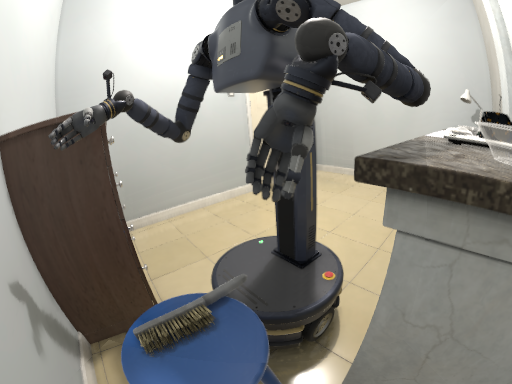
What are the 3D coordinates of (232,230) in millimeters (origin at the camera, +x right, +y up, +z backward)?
(-189, -310, -1731)

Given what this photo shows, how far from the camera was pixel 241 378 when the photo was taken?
0.828 ft

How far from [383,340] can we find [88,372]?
0.982m

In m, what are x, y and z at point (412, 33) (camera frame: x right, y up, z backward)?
(1.898, 1.923, -1.658)

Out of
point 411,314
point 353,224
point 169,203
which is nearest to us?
point 411,314

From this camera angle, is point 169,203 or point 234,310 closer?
point 234,310

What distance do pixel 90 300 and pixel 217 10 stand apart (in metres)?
2.831

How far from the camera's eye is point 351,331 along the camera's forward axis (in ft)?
2.349

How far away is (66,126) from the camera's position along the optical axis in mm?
407

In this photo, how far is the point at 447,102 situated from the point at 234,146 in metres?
2.600

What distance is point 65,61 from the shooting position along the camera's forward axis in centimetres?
111.5

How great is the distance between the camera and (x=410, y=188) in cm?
17.9

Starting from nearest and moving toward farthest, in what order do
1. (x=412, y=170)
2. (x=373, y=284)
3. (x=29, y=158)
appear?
(x=412, y=170) < (x=29, y=158) < (x=373, y=284)

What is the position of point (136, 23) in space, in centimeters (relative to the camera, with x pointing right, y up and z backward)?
(-113.5, 160.1, -141.4)

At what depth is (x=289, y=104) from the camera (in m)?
0.267

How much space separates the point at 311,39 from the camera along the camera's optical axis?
214 millimetres

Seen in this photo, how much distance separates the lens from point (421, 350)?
19.5 centimetres

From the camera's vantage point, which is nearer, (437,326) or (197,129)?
(437,326)

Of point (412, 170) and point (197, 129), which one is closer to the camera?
point (412, 170)

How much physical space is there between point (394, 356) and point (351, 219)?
156.8cm

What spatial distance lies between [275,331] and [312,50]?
2.421ft

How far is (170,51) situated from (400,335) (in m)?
2.421

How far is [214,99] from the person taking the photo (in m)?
2.143
